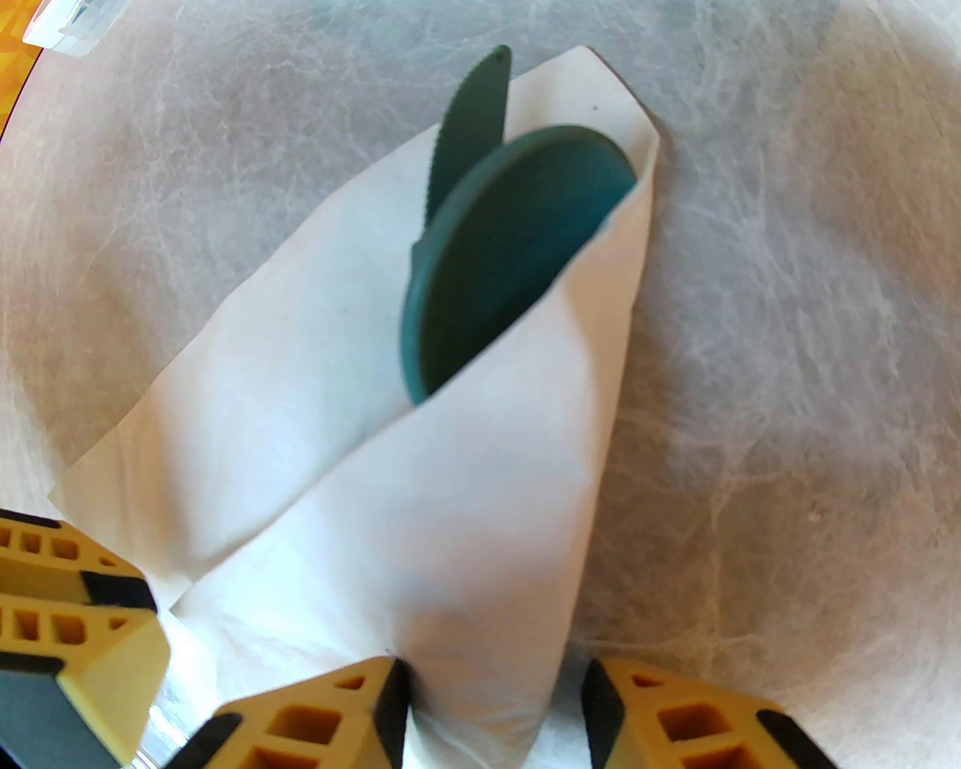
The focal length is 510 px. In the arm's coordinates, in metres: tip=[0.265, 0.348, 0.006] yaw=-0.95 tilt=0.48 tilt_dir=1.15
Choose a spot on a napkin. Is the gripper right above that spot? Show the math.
Napkin: pixel (311, 524)
Where the gripper would land: (499, 665)
Offset right in the picture ≈ -0.038 m
Offset up in the picture ≈ 0.026 m
Picture right, in the arm's axes = (cos(yaw), sin(yaw)) = (cos(-0.95), sin(-0.95)) = (0.582, -0.813)
Picture up, in the arm's axes = (-sin(yaw), cos(yaw)) = (0.813, 0.582)
Move = offset right * picture right + offset up * picture up = -0.038 * (0.582, -0.813) + 0.026 * (0.813, 0.582) = (-0.001, 0.046) m
New position = tip + move = (0.265, 0.348) + (-0.001, 0.046) = (0.264, 0.394) m
Length of the move = sqrt((-0.001)^2 + 0.046^2) = 0.046 m
Lined up (within 0.02 m)? 0.046 >= 0.02, so no
